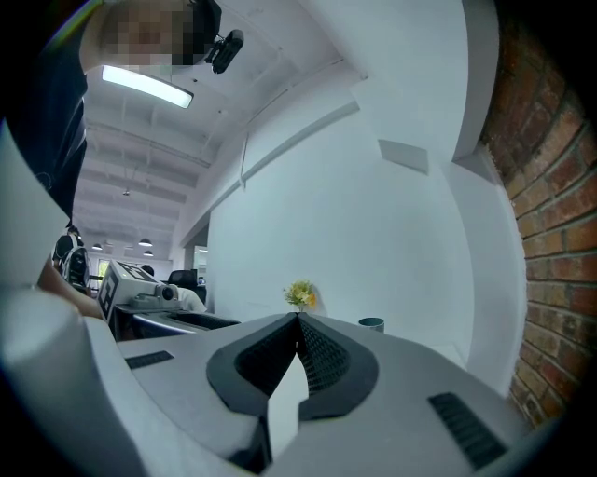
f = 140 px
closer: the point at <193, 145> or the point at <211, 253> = the point at <211, 253>
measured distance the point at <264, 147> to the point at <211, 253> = 1.45 metres
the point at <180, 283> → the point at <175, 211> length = 4.58 metres
